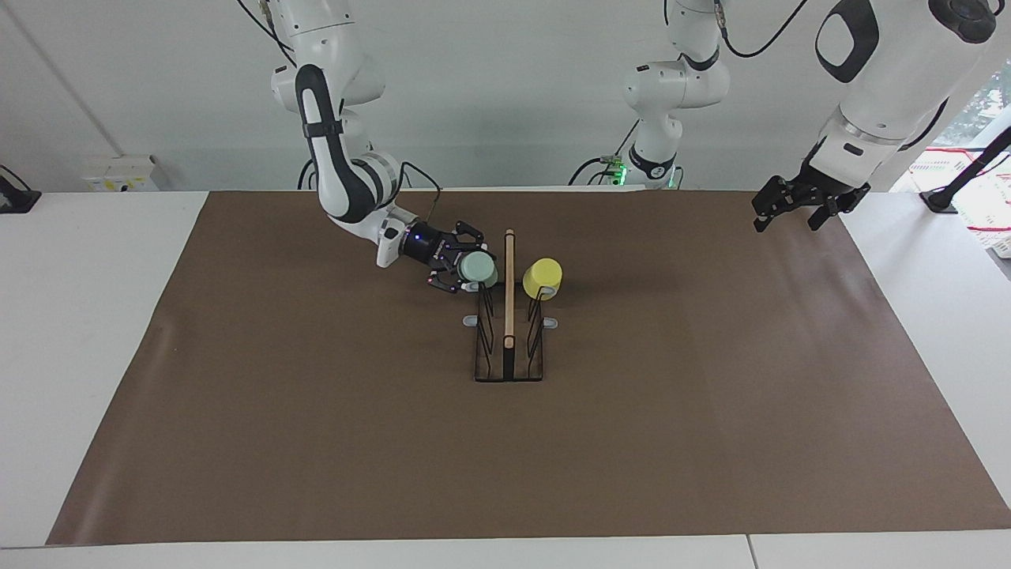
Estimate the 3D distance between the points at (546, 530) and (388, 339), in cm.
46.8
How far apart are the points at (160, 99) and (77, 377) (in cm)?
115.9
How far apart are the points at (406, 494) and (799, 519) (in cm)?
65.9
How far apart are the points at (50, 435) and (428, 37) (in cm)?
137.4
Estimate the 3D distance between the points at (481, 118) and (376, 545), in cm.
145.3
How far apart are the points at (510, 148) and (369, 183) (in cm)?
116.2
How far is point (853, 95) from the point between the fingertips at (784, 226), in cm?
23.9
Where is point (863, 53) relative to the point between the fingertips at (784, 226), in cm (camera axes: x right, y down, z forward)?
-3.8, -17.0, -22.1
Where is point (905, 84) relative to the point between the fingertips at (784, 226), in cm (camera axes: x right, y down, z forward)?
-1.9, -12.0, -25.6
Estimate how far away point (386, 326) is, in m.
1.01
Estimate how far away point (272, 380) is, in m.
0.94
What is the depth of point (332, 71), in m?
0.78
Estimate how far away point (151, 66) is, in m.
1.57
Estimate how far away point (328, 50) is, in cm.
77.4
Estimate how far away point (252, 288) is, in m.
1.06
